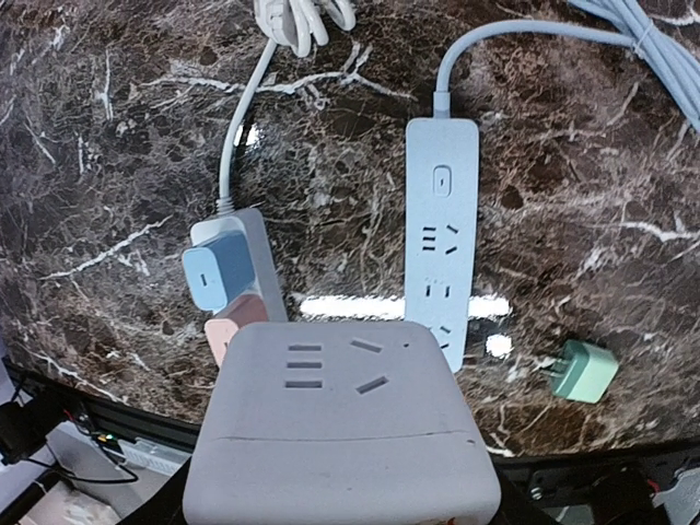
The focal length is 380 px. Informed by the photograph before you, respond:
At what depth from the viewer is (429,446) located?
62mm

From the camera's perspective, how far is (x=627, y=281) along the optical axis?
0.738ft

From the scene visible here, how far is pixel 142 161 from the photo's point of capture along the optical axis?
293mm

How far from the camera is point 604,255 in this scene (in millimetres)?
225

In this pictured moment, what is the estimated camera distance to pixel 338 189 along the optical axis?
26.0 cm

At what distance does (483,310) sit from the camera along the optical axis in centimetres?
26.2

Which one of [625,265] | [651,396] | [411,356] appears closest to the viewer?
[411,356]

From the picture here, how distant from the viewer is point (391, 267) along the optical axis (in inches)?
10.61

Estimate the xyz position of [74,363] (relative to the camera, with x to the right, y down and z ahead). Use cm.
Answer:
(-37.9, 14.4, 43.1)

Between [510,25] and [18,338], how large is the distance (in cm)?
76.9

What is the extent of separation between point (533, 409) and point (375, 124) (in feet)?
0.868

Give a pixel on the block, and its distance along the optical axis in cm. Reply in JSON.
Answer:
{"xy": [339, 427], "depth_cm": 6.5}

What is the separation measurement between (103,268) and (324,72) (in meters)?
0.301

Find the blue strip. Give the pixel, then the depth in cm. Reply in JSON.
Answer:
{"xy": [441, 235], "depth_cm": 22.5}

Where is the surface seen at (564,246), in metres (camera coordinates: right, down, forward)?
(0.159, -0.012, 0.232)

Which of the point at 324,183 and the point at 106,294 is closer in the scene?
the point at 324,183

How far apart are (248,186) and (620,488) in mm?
427

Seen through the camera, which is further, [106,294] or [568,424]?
[106,294]

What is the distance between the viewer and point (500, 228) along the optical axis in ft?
0.789
